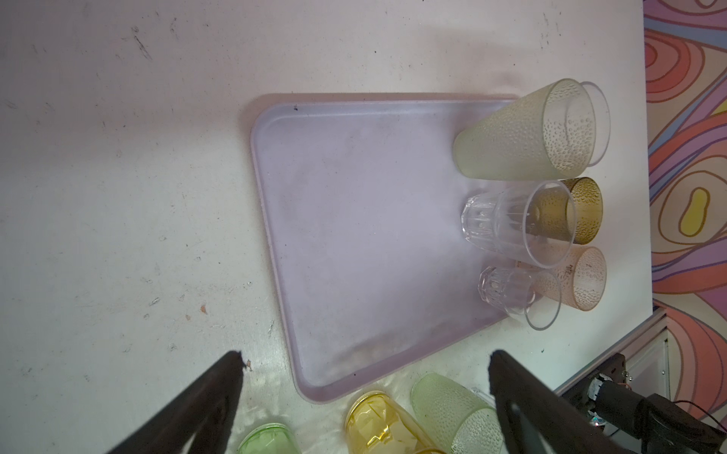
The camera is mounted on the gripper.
Prompt: The pale green dimpled tumbler at (455, 417) stays where it is. Does the tray at (364, 190) need to move up or down in the image to get there?
Response: Down

Prompt: Moving the gripper left: does that take it toward the pale green dimpled tumbler at (455, 417)? (yes/no)
Response: No

